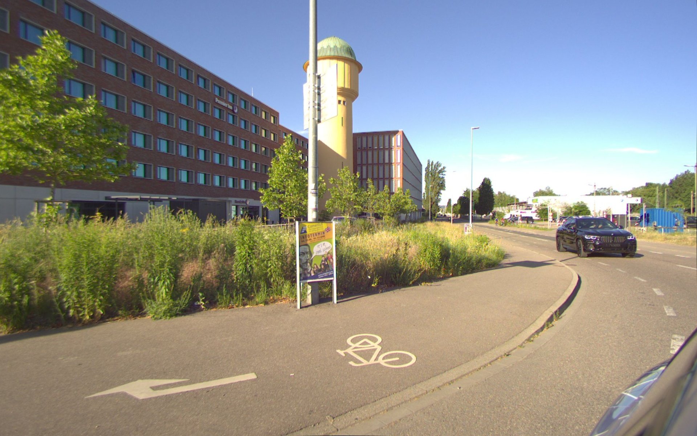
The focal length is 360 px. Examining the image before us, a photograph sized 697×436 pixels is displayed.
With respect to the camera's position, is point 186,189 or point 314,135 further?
point 186,189

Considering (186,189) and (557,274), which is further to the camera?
(186,189)

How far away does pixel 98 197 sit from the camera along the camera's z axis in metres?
32.6

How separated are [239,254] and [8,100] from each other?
8.59 m

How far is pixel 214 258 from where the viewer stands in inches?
274

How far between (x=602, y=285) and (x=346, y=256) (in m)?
5.90

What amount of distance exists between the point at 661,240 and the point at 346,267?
2775cm

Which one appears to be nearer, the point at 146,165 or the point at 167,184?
the point at 146,165

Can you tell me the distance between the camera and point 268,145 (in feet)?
207

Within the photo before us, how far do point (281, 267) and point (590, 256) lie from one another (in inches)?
566

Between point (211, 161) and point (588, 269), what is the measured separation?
45641mm

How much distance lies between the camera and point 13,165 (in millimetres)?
9410

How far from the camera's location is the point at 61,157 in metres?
9.76

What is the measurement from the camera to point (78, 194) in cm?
3089

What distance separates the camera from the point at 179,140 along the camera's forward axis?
1669 inches

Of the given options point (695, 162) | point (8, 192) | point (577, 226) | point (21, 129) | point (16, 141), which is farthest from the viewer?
point (695, 162)

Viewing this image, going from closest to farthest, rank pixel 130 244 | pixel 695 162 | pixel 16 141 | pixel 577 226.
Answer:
1. pixel 130 244
2. pixel 16 141
3. pixel 577 226
4. pixel 695 162

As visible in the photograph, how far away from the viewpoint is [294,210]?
19.7 m

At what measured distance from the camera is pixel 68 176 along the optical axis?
38.2ft

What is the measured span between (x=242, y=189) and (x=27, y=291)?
51552 mm

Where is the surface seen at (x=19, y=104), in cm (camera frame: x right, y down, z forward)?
(-830, -270, 923)

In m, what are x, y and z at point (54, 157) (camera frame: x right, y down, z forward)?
(-8.29, -1.56, 10.33)

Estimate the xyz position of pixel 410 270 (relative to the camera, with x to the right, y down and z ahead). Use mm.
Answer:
(1438, 1178, 7795)
